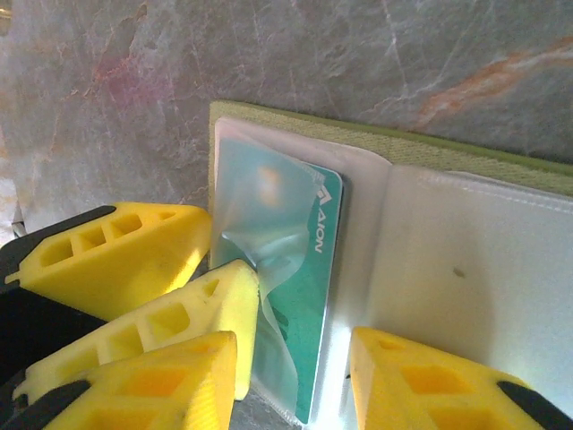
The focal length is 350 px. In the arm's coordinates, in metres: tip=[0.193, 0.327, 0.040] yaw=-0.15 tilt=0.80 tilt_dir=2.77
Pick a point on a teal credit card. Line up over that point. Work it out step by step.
Teal credit card: at (297, 300)
Going straight down, the gripper lands at: (320, 325)
Gap right in the picture ~ -0.009 m
Gap up in the picture ~ 0.005 m
Picture right, in the arm's axes = (cos(yaw), sin(yaw)) = (cos(-0.15), sin(-0.15)) = (0.989, -0.149)
Picture up, in the arm's axes = (-sin(yaw), cos(yaw)) = (0.149, 0.989)
Move = gap right * picture right + gap up * picture up = -0.009 * (0.989, -0.149) + 0.005 * (0.149, 0.989) = (-0.008, 0.006) m
Goal = tip + move = (0.193, 0.327) + (-0.008, 0.006) = (0.185, 0.333) m
Length of the move = sqrt((-0.008)**2 + 0.006**2) = 0.010 m
Already lined up (within 0.02 m)? 0.010 < 0.02, so yes
